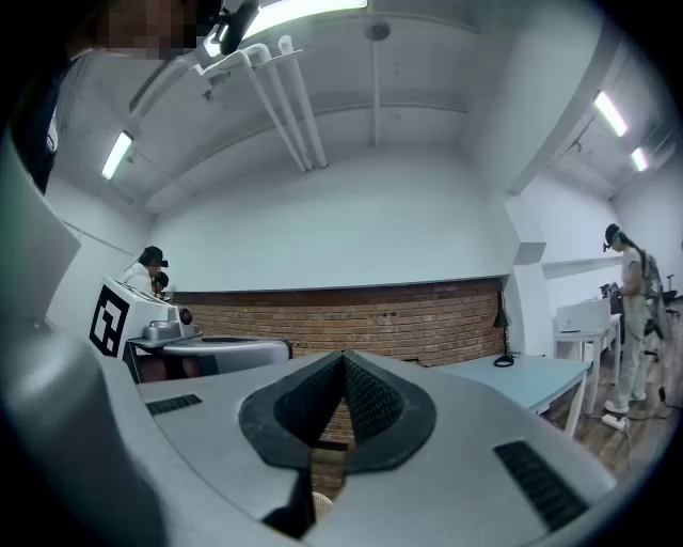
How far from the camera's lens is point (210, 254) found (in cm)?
156.9

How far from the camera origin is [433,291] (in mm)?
1229

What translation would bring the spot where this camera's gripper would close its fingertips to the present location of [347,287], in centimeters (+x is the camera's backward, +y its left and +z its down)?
(-113.4, -4.5, 6.5)

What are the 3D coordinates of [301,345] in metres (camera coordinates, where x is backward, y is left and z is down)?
(-1.274, 0.347, 0.618)

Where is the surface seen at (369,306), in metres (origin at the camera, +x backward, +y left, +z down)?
(-1.284, -0.223, 0.272)

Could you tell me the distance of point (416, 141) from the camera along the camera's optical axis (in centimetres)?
156.2

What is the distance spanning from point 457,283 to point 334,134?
6.780 feet

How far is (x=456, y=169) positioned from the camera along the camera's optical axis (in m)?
1.378

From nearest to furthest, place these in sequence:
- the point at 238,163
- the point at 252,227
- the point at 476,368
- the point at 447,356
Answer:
the point at 476,368 < the point at 447,356 < the point at 252,227 < the point at 238,163

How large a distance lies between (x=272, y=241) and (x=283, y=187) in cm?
71.0

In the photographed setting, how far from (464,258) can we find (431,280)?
0.368 metres

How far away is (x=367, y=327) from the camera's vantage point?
4.063 ft

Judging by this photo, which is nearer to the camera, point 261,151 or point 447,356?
point 447,356

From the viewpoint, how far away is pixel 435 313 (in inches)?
46.32

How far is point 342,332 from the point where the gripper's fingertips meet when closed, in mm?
1229

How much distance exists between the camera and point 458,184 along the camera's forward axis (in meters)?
1.321

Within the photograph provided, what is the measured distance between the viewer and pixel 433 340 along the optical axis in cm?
112.2

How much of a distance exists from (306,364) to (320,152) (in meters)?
1.926

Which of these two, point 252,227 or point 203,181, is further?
point 203,181

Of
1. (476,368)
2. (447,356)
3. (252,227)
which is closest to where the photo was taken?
(476,368)

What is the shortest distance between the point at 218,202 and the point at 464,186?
3.057 meters

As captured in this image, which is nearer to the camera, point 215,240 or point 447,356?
point 447,356

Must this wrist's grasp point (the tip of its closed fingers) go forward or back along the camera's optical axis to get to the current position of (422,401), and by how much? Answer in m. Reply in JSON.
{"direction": "back", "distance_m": 0.061}

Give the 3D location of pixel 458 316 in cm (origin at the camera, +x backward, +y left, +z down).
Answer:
(-113.4, -95.6, 36.3)

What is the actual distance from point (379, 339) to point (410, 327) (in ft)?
0.864

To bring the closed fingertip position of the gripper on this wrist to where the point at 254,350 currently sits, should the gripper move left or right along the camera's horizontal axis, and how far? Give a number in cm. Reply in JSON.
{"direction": "left", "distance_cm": 6.2}

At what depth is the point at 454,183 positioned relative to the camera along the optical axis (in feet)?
4.368
